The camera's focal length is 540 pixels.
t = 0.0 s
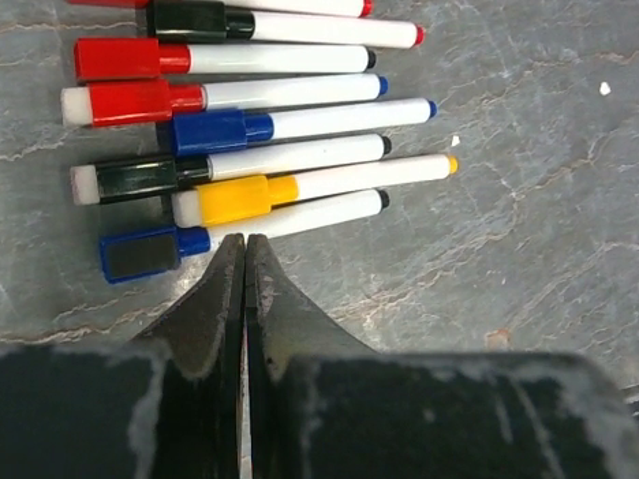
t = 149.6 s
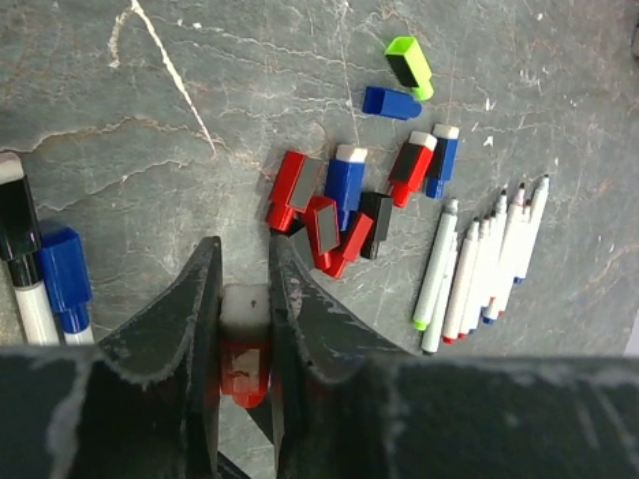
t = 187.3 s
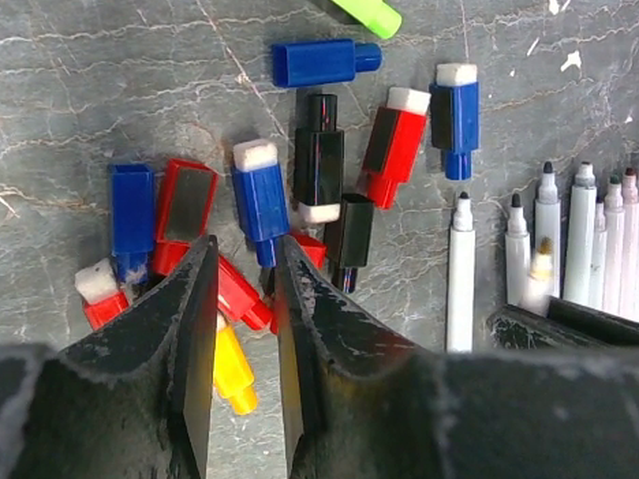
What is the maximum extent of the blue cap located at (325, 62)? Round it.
about 4 cm
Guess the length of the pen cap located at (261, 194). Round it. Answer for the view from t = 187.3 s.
about 4 cm
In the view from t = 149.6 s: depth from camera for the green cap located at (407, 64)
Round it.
about 25 cm
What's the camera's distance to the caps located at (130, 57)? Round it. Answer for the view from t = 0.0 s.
about 15 cm
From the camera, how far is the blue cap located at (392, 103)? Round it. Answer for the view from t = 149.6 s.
about 25 cm
